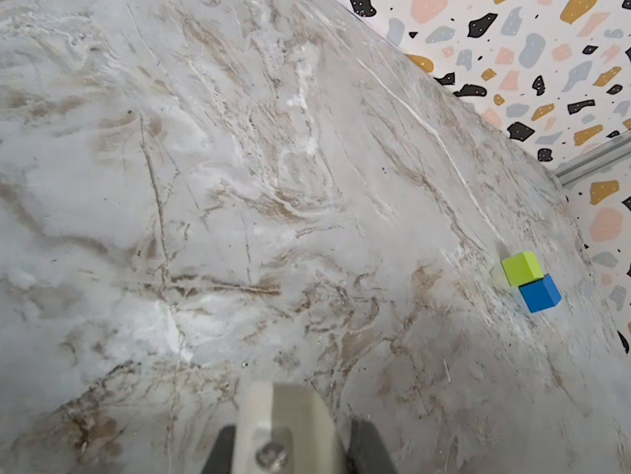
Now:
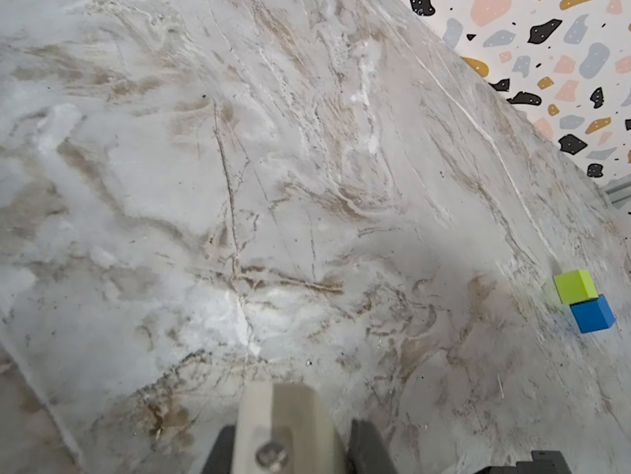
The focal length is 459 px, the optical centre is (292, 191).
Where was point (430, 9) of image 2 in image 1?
[371, 10]
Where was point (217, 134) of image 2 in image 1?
[145, 148]
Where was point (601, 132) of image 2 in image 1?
[546, 118]
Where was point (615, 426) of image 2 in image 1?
[566, 399]
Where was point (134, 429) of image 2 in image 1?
[58, 444]
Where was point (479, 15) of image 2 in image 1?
[419, 13]
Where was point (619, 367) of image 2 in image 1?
[570, 342]
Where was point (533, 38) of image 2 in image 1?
[472, 32]
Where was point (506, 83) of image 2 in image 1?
[451, 77]
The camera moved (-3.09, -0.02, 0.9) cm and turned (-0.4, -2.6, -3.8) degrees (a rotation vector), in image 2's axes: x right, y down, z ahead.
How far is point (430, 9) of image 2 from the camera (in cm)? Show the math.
In image 1: (371, 10)
Lens distortion: small, but non-square pixels can throw off triangulation
Estimated depth ~ 60.9 cm
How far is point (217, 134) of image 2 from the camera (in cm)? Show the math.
In image 1: (145, 148)
Lens distortion: small
Corrected for the turn = (145, 148) rotated by (0.4, 2.6, 3.8) degrees = (171, 137)
Shift in x = 171 - 217 = -46 px
Pixels from centre = 171 - 292 = -121 px
Depth = (focal length * move right - pixels from centre * move ahead) / shift = (459 * (-3.09) - (-121) * 0.9) / (-46) = (-1418.31 - (-108.9)) / (-46) = -1309.41 / (-46) = 28.5 cm
